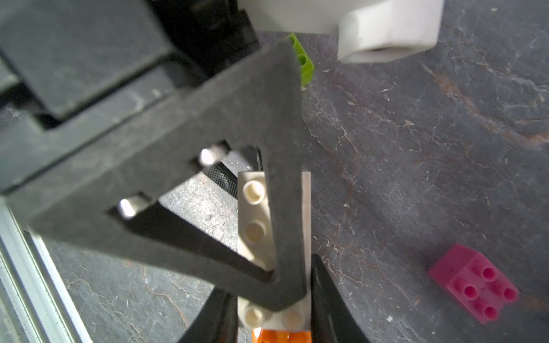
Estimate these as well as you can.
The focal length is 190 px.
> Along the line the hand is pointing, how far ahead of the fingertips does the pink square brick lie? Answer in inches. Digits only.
1.0
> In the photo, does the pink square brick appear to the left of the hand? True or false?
False.
